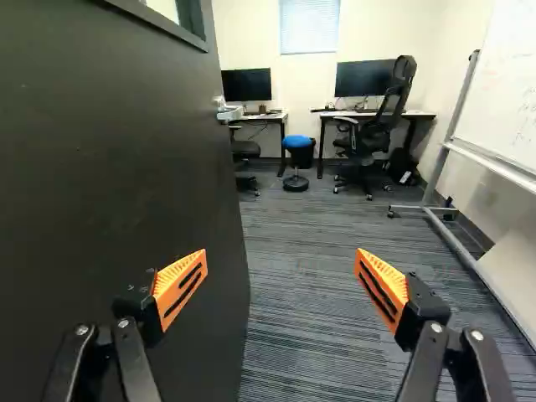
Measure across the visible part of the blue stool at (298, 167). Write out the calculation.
True size: about 63.8 cm
Endpoints: (298, 136), (298, 191)
Apparent size = 191 - 136 = 55 px
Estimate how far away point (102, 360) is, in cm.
10.3
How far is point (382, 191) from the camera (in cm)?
234.3
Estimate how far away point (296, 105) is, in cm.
286.3
